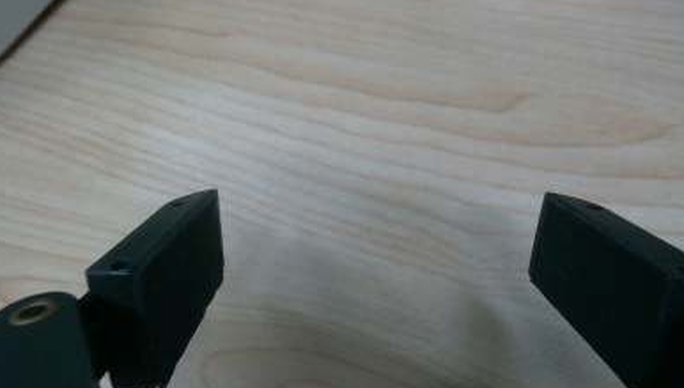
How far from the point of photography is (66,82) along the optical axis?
6.53 inches

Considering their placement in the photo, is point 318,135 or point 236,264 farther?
point 318,135

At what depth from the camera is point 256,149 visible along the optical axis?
0.144 m

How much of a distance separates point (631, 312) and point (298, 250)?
0.086m

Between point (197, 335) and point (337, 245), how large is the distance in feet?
0.162

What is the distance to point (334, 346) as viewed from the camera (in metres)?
0.109

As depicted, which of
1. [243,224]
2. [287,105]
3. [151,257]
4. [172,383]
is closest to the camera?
[151,257]

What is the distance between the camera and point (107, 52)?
0.175 m

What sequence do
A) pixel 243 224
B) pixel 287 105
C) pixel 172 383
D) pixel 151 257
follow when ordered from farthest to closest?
pixel 287 105 > pixel 243 224 > pixel 172 383 > pixel 151 257

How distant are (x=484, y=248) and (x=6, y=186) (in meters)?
0.171

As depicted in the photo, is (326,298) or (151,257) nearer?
(151,257)

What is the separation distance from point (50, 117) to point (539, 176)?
0.630 ft

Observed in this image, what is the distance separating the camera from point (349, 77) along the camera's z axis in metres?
0.161

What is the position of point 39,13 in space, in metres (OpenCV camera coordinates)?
(-0.146, -0.087, 0.183)

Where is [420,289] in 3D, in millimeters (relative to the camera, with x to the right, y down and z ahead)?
(24, 29, 116)

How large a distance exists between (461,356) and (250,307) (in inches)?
2.45

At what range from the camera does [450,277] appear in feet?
0.385

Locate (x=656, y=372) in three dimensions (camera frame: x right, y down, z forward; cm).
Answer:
(5.3, 3.0, 6.5)

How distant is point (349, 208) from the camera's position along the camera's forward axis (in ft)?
0.427

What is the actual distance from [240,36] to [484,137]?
11.8 cm

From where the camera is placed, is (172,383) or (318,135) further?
(318,135)

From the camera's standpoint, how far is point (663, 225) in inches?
4.87

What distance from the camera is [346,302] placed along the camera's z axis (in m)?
0.115
